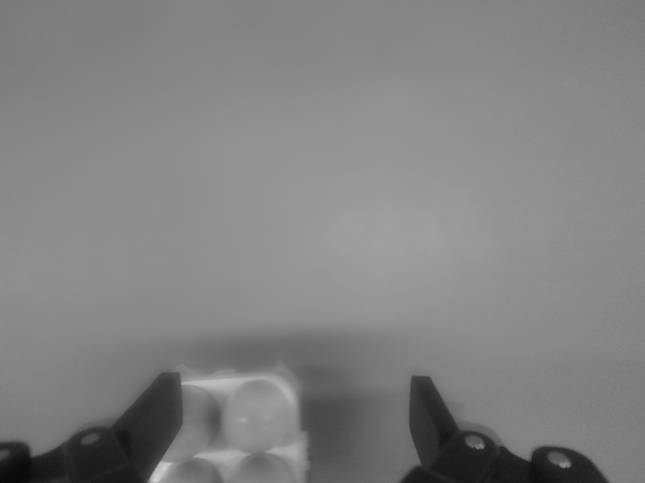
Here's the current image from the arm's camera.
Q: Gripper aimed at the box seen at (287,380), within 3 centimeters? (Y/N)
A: N
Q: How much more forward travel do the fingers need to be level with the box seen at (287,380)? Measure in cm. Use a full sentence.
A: Along the gripper's pointing direction, the box seen at (287,380) lies ahead of the fingertips by 9.6 centimeters.
